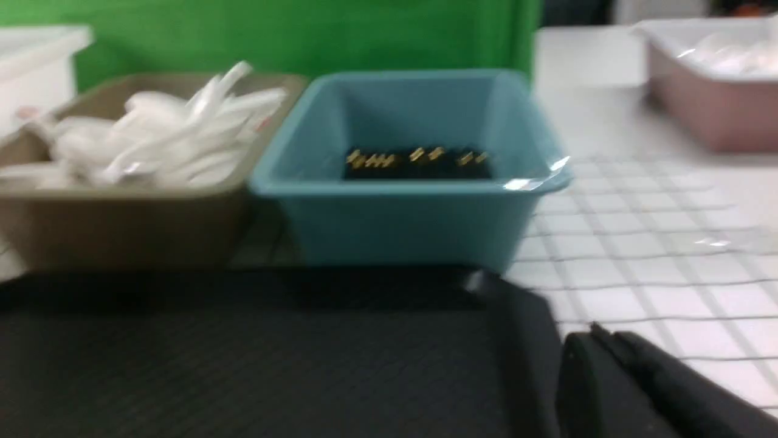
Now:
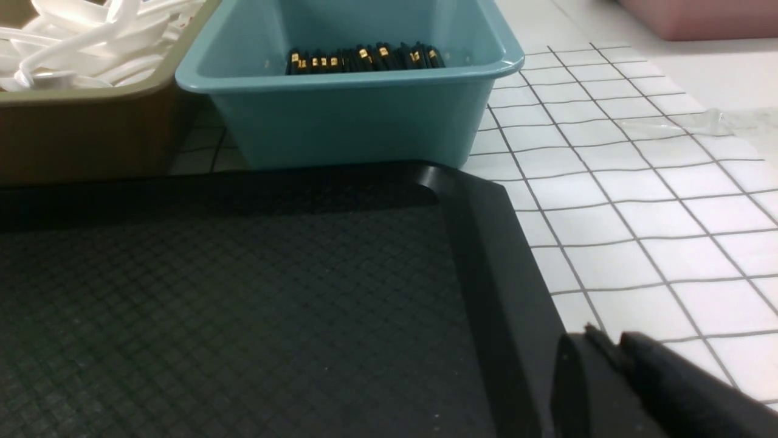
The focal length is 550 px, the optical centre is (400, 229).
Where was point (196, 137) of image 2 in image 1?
[258, 228]
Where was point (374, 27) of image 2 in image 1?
[430, 128]
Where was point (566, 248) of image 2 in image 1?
hidden
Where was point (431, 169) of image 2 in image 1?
[476, 275]
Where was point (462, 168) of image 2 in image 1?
[506, 274]
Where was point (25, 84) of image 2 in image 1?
[114, 179]
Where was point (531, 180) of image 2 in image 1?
[573, 290]
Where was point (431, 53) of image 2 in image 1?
[482, 156]
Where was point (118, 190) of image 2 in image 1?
[185, 278]
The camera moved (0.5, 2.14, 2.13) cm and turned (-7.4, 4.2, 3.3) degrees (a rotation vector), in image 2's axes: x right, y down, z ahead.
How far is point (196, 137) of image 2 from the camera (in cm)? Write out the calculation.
In image 1: (258, 228)
Lens distortion: small
Corrected for the turn = (258, 228) rotated by (7.4, -4.2, -3.3) degrees = (211, 165)
Parallax in y = 165 - 137 = 28 px
Pixels from centre = 165 - 229 = -64 px
Depth = (focal length * move down - pixels from centre * move ahead) / parallax = (550 * 2.14 - (-64) * 2.13) / 28 = (1177 - (-136.32)) / 28 = 1313.32 / 28 = 46.9 cm
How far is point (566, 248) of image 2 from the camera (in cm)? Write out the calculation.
In image 1: hidden, so can't triangulate
Estimated depth: about 35.3 cm
